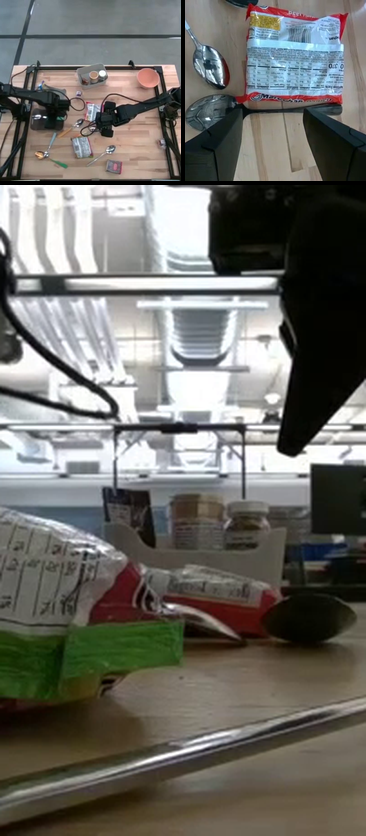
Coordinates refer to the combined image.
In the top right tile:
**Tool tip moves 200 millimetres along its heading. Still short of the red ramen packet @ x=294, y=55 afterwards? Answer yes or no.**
no

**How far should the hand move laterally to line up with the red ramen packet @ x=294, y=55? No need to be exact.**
right by 1 inch

